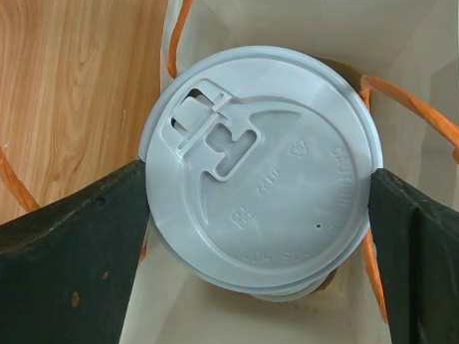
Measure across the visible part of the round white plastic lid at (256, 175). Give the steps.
Physical size ≈ 8.2 cm
Edge pixels: (231, 289), (284, 49)
Size in the image = √((284 - 231)² + (289 - 49)²) = 246 px
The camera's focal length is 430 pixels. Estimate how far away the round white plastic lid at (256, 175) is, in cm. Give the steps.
Depth = focal length · physical size / size in the image = 430 · 8.2 / 246 = 14.3 cm
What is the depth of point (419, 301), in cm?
9.3
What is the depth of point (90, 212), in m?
0.101
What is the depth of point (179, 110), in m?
0.140
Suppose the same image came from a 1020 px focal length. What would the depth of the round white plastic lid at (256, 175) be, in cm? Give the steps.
Depth = focal length · physical size / size in the image = 1020 · 8.2 / 246 = 34.0 cm
